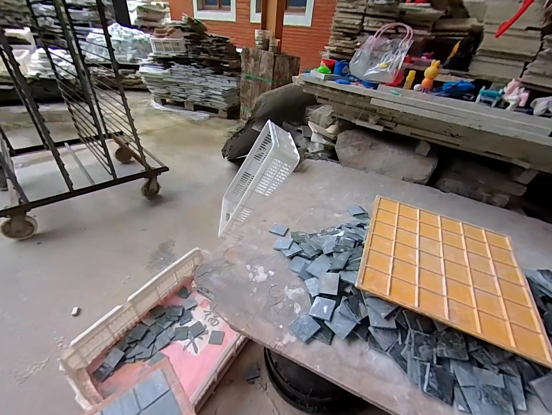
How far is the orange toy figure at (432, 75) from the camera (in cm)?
81.5
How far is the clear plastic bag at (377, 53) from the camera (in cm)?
90.6
